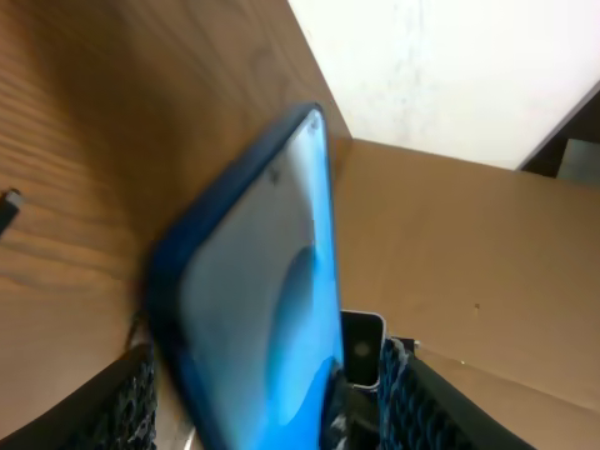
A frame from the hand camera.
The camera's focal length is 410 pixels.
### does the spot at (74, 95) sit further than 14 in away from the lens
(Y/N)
N.

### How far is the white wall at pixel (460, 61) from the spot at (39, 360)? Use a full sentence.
From the white wall at pixel (460, 61) to the spot at (39, 360) it is 21.3 in.

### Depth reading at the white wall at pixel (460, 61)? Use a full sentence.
Seen from the camera, the white wall at pixel (460, 61) lies at a depth of 20.2 in.

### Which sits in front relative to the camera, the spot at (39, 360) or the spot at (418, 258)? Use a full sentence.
Comparing the spot at (39, 360) with the spot at (418, 258), the nearer to the camera is the spot at (39, 360).

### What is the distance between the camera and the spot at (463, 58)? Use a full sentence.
The spot at (463, 58) is at a depth of 19.7 in.

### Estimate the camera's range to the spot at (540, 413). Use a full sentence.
Along the camera's viewing axis, the spot at (540, 413) is 30.6 in out.

